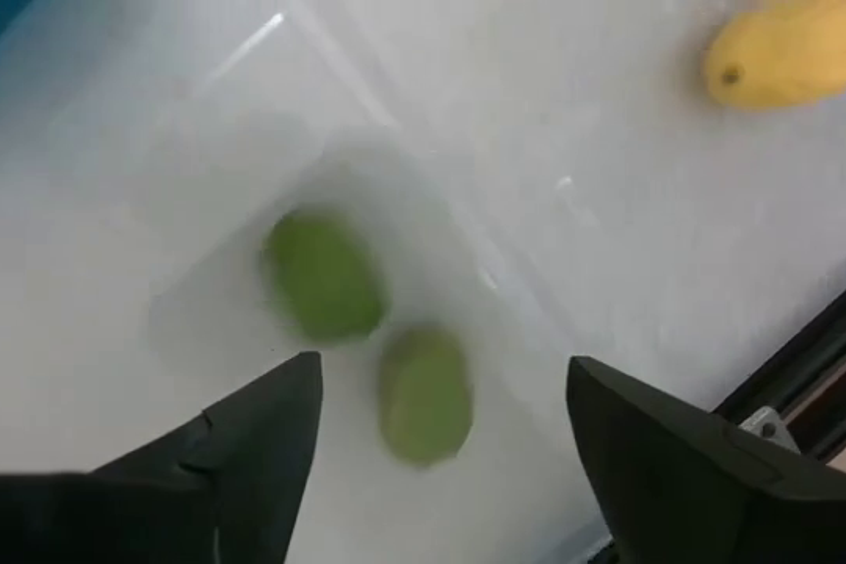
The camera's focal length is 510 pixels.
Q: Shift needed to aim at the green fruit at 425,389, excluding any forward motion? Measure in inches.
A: Move 0.1 inches to the left and 2.3 inches down.
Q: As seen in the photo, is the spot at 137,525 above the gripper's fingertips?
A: No.
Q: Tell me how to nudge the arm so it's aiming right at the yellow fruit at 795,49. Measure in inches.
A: 5.8 inches to the right and 2.9 inches up.
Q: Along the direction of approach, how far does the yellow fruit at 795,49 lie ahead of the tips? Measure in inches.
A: About 5.0 inches, forward only.
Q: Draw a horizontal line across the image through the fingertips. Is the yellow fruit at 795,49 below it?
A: No.
